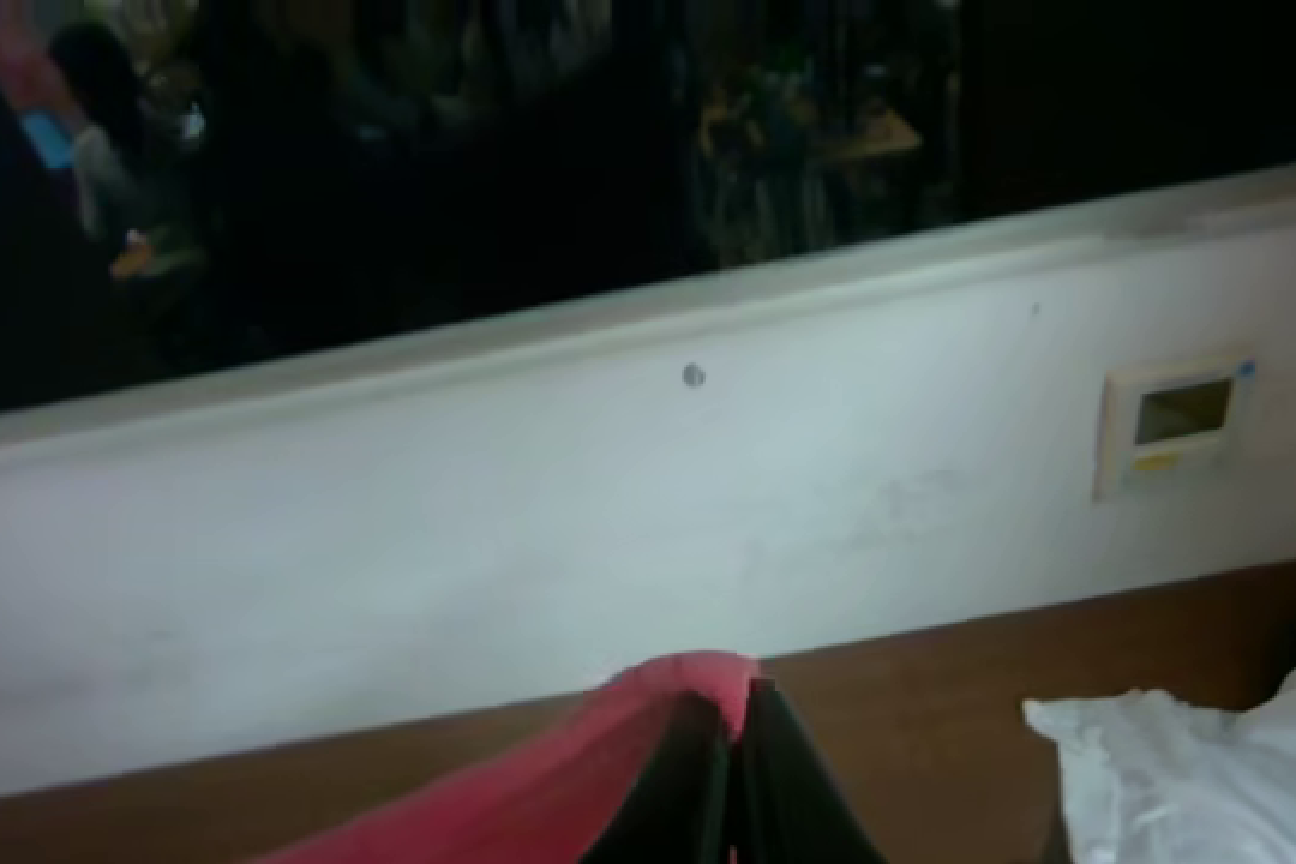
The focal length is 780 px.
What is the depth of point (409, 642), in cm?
74.3
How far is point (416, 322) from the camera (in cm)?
62.6
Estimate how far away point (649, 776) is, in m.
0.07
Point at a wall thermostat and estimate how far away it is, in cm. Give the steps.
Pixel: (1177, 404)
Edge pixels: (1099, 436), (1246, 414)
Apparent size = sqrt((1246 - 1099)^2 + (436 - 414)^2) = 149 px
Actual size ≈ 13.4 cm
Distance from the camera = focal length * actual size / apparent size = 780 * 13.4 / 149 = 70.1 cm
